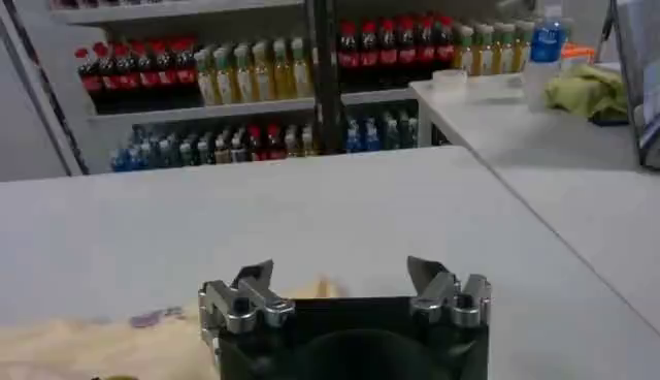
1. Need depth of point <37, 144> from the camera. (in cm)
196.8 cm
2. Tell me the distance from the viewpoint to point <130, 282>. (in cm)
35.7 cm
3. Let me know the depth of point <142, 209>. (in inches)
19.4 in
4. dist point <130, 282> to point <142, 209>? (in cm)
16.7 cm
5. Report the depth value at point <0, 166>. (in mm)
2030 mm
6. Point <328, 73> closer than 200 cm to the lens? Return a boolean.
true
